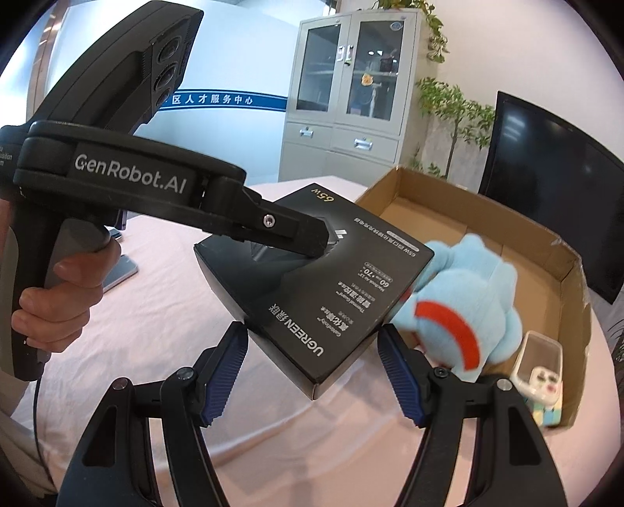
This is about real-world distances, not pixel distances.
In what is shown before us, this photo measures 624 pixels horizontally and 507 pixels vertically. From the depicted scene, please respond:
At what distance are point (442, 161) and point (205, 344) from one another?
4.675 ft

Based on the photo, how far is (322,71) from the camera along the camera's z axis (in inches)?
42.72

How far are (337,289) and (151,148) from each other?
0.288ft

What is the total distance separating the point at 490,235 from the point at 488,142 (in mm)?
886

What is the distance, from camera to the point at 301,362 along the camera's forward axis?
8.3cm

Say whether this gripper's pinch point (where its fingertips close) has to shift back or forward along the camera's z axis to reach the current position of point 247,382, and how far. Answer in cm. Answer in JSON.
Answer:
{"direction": "forward", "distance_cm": 7.7}

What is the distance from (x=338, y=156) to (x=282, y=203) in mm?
1215

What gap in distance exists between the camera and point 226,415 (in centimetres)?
17.1

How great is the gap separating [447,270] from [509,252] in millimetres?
246

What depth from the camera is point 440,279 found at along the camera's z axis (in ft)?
0.747

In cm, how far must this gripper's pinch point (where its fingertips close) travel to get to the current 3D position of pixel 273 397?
12.5

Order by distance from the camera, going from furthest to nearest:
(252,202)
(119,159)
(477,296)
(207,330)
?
1. (207,330)
2. (477,296)
3. (252,202)
4. (119,159)

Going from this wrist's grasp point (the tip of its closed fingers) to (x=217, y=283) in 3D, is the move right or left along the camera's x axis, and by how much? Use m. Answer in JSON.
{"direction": "left", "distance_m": 0.046}

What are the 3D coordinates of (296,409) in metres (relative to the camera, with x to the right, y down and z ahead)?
(-0.012, 0.144, 0.188)

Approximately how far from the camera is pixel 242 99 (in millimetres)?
1117

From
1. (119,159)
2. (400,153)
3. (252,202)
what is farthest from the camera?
(400,153)

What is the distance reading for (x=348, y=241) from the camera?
0.118 m

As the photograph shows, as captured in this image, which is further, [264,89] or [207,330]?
[264,89]

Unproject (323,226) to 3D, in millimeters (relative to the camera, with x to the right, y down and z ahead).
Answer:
(7, -13, 110)

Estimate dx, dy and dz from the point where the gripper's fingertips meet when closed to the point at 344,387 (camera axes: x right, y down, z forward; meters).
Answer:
(0.036, 0.099, 0.085)

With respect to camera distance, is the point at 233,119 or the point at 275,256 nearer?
the point at 275,256

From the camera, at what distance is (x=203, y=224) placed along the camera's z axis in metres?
0.067

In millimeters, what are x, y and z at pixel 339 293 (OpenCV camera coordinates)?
(13, 17, 101)

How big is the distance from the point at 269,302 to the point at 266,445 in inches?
6.05

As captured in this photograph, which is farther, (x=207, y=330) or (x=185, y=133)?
(x=185, y=133)

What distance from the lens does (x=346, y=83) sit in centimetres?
102.6

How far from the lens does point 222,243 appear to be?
0.119m
